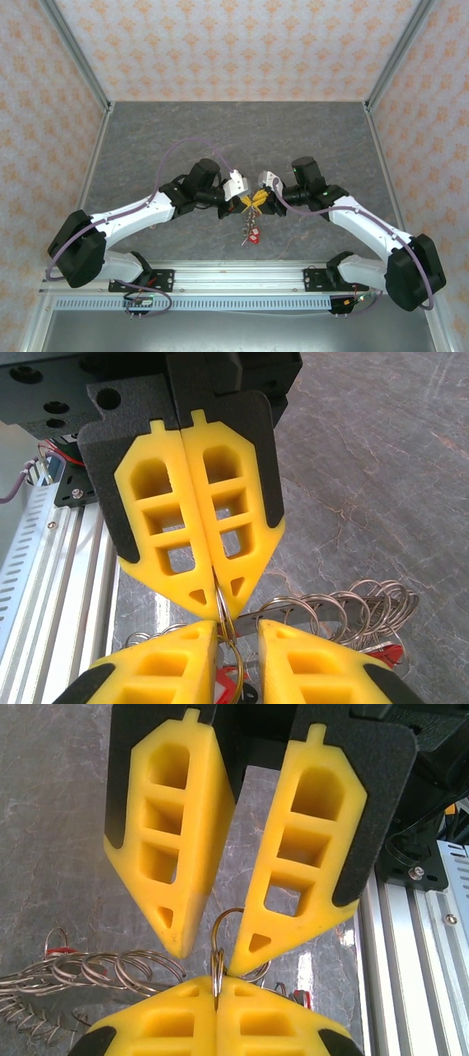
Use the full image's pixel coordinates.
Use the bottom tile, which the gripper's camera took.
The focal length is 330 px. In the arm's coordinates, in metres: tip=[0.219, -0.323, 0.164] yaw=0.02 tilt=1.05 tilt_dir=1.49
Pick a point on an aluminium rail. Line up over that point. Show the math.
Aluminium rail: at (421, 946)
Going straight down, the gripper lands at: (183, 1047)
Offset right in the image ≈ 0.207 m
Offset up in the image ≈ 0.080 m
Image right, in the arm's axes = (cos(yaw), sin(yaw)) = (cos(0.02), sin(0.02)) = (1.000, 0.020)
Image up, in the arm's axes = (-sin(yaw), cos(yaw)) = (-0.020, 1.000)
Move = offset right × image right + offset up × image up = 0.207 × (1.000, 0.020) + 0.080 × (-0.020, 1.000) = (0.205, 0.084) m
New position = tip + move = (0.219, -0.323) + (0.205, 0.084) = (0.424, -0.239) m
Distance to move = √(0.205² + 0.084²) = 0.222 m
Already lined up (within 0.02 m)? 0.222 ≥ 0.02, so no
